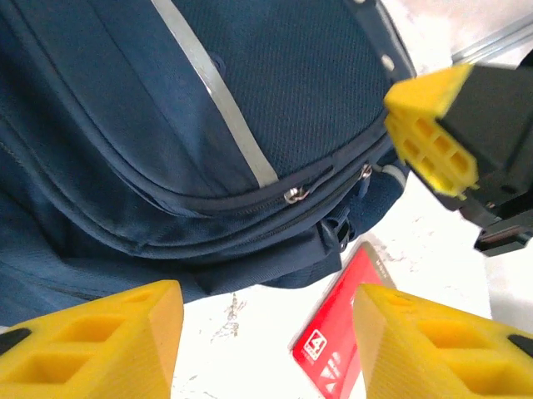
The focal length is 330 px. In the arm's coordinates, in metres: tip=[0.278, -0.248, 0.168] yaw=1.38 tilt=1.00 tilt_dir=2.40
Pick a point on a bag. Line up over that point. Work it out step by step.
Bag: at (234, 199)
Going straight down, the gripper lands at: (119, 294)
Gap right in the image ≈ 0.015 m
Gap up in the image ≈ 0.043 m
Image right, in the arm's axes = (cos(yaw), sin(yaw)) = (cos(1.38), sin(1.38)) = (0.190, 0.982)
Image up, in the arm's axes = (-sin(yaw), cos(yaw)) = (-0.982, 0.190)
Move = gap right × image right + gap up × image up = 0.015 × (0.190, 0.982) + 0.043 × (-0.982, 0.190) = (-0.039, 0.023) m
Target = tip + move = (0.278, -0.248) + (-0.039, 0.023) = (0.239, -0.225) m
Distance to move = √((-0.039)² + 0.023²) = 0.045 m
Lined up already (within 0.02 m)? 0.045 ≥ 0.02, so no
